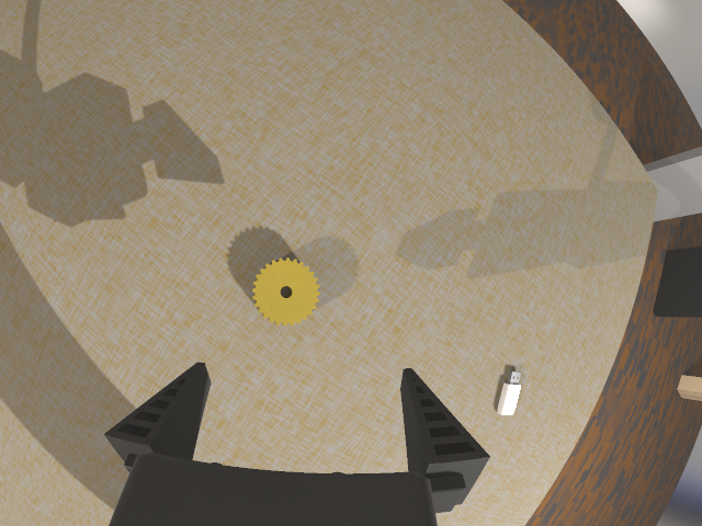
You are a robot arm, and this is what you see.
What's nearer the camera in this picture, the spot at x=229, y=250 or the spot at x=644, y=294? the spot at x=229, y=250
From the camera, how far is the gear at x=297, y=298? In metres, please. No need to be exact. 0.22 metres
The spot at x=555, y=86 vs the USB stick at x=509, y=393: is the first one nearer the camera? nope
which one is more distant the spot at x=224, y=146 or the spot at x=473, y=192 the spot at x=473, y=192
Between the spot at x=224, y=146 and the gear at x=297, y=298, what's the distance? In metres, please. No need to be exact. 0.13 metres
